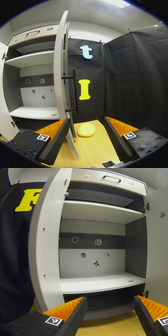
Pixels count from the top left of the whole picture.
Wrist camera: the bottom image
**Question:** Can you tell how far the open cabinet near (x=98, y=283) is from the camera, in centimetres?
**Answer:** 50.8

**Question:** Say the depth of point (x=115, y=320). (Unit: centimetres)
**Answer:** 48.2

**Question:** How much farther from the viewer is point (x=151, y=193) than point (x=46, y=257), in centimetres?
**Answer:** 17.1

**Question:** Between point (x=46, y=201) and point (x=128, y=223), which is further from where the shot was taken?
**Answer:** point (x=128, y=223)

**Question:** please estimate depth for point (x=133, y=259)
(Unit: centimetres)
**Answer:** 62.4

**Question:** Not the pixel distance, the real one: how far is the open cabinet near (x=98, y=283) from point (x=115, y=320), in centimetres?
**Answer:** 33.3

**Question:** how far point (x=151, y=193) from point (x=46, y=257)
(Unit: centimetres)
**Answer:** 62.9

